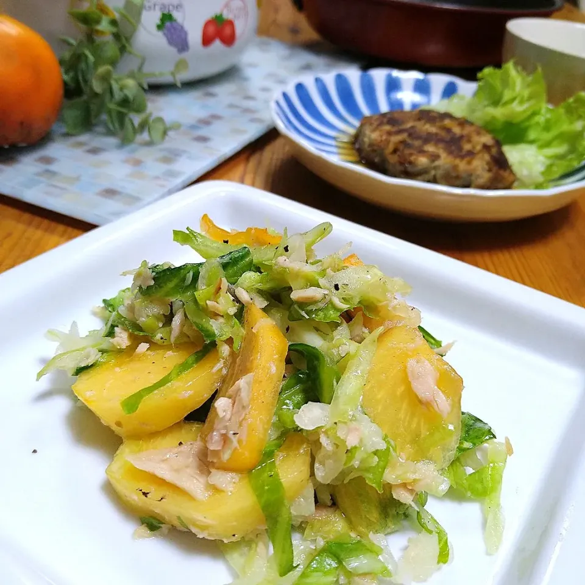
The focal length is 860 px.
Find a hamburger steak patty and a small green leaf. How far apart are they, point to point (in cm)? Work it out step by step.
Hamburger steak patty: at (433, 150), depth: about 44.8 cm
Small green leaf: at (164, 381), depth: about 29.1 cm
Gap across the image: about 15.7 cm
Depth gap = 44.8 - 29.1 = 15.7 cm
Distance = sqrt(gap across the image^2 + depth gap^2) = sqrt(15.7^2 + 15.7^2) = 22.2 cm
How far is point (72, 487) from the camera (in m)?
0.29
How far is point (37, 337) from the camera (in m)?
0.33
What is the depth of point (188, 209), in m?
0.40
